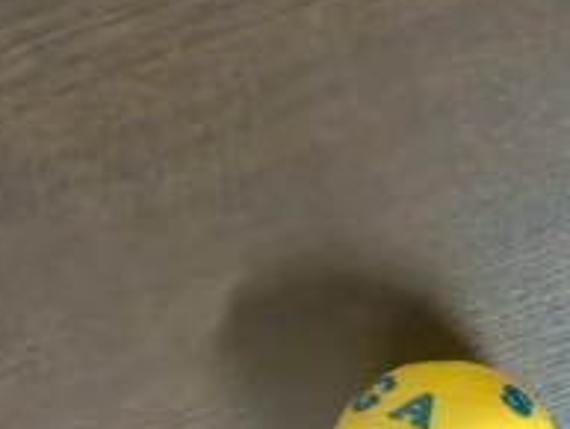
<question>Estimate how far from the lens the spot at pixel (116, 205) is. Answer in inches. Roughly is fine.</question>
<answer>approx. 11 inches</answer>
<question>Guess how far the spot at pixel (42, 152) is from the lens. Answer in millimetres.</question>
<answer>approx. 279 millimetres</answer>
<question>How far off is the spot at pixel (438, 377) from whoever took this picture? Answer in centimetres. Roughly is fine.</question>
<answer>approx. 24 centimetres</answer>
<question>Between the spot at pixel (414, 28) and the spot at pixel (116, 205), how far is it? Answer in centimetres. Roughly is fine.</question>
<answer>approx. 10 centimetres</answer>
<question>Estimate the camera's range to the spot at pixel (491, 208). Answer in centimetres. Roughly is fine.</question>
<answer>approx. 27 centimetres</answer>
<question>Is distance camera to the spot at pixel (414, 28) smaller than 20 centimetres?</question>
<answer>no</answer>
